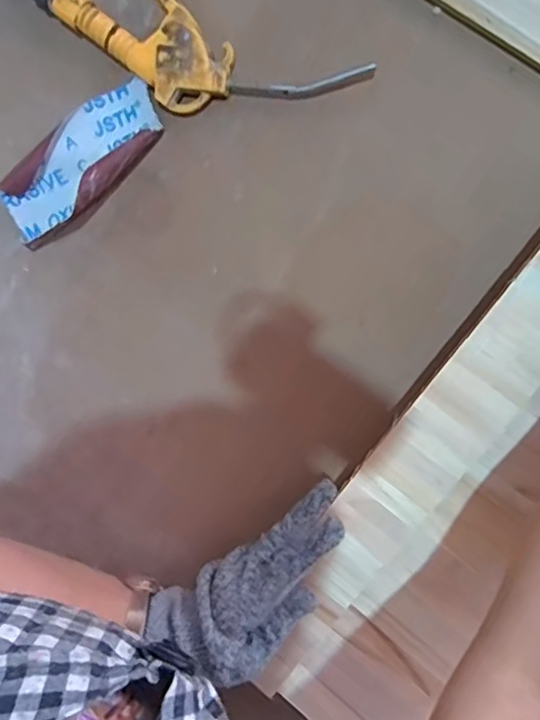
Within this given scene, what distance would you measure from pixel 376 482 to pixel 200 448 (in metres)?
0.149

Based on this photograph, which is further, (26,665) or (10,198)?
(10,198)

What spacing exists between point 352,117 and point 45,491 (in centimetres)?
38.5

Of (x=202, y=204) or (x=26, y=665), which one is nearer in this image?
(x=26, y=665)

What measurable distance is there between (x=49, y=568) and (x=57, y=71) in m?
0.367

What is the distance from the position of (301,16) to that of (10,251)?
283 mm

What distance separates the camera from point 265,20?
0.410 meters

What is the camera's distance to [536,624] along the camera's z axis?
24.1 cm

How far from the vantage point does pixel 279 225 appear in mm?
412

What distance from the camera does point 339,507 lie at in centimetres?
38.7

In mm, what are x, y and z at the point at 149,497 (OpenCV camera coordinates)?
(-99, 113, 472)

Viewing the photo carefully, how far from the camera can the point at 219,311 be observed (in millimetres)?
434

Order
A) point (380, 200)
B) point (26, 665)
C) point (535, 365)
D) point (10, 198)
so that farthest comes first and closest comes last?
point (10, 198), point (380, 200), point (535, 365), point (26, 665)

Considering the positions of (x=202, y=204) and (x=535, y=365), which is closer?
(x=535, y=365)

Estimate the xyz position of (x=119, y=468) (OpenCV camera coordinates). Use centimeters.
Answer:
(-12.3, 8.9, 47.1)

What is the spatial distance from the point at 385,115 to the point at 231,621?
0.355 m

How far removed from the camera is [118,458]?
0.470 m

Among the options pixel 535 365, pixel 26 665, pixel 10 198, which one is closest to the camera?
pixel 26 665

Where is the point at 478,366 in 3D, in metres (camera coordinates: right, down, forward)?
(0.131, 0.004, 0.353)

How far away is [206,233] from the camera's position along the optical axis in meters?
0.427

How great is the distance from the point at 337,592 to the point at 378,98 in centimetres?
34.2

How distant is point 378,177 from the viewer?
38.9 cm

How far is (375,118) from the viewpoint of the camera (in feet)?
1.264
